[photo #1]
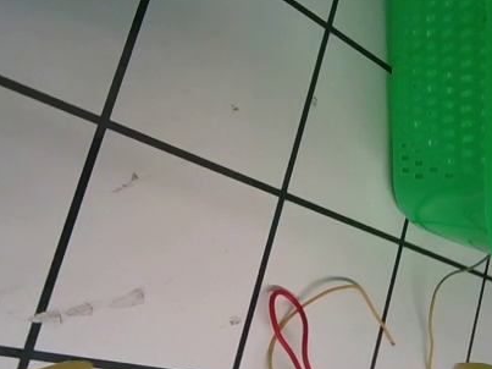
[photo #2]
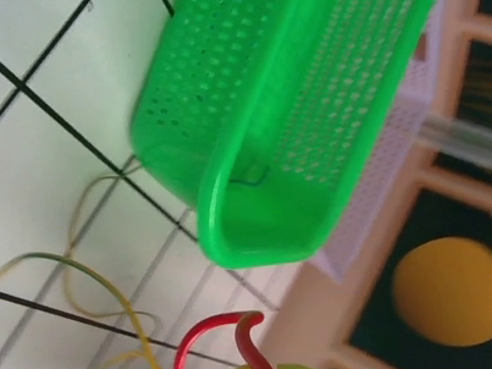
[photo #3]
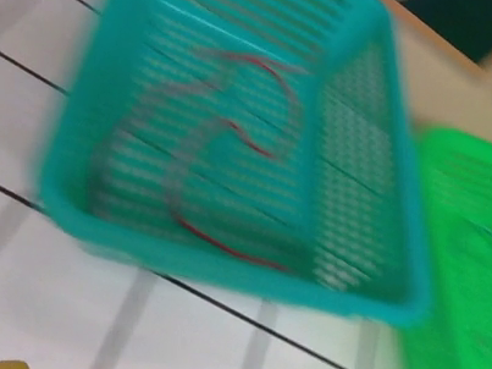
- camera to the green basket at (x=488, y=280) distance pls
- approx. 53.0 cm
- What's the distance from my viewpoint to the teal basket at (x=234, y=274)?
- approx. 26.5 cm
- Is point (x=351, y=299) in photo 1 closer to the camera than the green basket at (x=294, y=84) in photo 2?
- yep
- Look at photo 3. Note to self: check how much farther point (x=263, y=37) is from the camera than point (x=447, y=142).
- approx. 7.0 cm
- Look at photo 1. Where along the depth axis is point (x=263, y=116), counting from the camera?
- approx. 25.3 cm
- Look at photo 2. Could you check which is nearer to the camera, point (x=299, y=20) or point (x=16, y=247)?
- point (x=16, y=247)
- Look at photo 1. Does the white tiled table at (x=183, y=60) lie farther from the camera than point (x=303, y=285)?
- nope
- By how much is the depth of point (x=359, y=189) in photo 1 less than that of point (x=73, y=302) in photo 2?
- 4.9 cm
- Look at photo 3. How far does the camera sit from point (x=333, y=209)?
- approx. 43.0 cm
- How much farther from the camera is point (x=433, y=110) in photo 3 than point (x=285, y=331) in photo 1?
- 32.2 cm
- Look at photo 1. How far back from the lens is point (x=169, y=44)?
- approx. 22.7 cm
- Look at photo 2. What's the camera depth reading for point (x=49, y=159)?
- approx. 27.6 cm
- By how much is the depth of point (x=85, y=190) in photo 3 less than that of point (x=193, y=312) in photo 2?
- 14.9 cm
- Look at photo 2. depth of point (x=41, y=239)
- approx. 29.2 cm
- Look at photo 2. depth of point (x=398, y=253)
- approx. 80.6 cm
